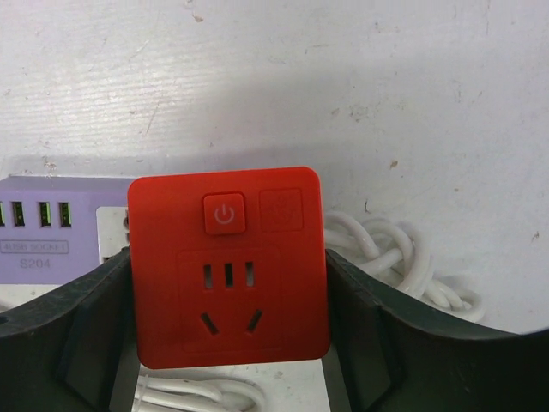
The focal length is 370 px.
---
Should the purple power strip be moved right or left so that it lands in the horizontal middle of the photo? right
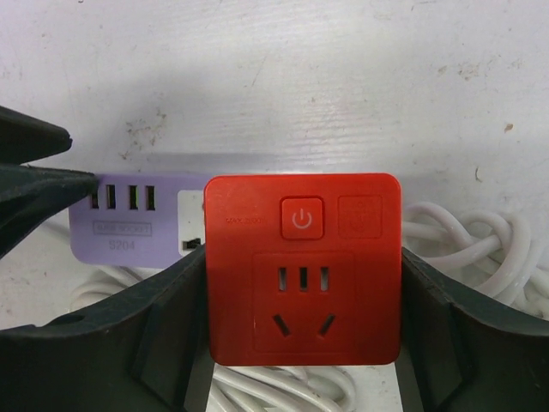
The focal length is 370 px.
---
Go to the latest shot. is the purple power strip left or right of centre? left
